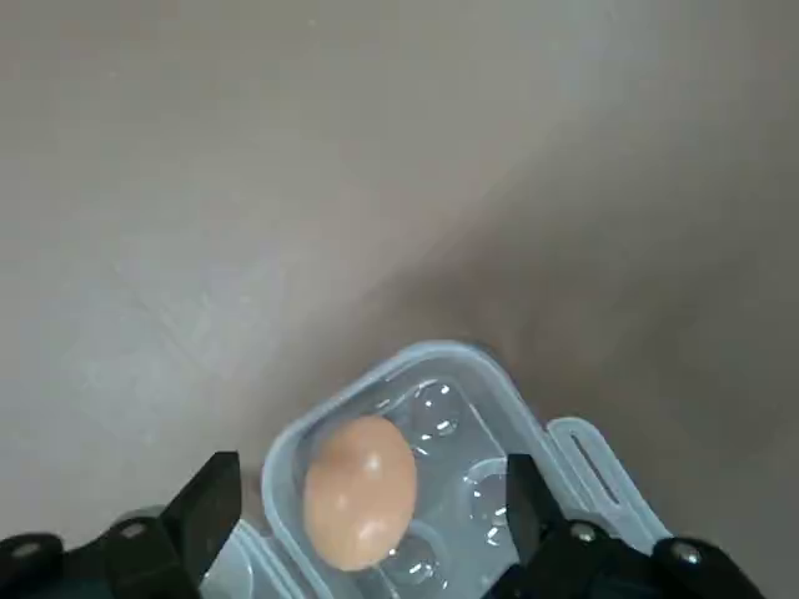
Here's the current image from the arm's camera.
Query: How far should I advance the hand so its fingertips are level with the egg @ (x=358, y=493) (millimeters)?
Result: 17 millimeters.
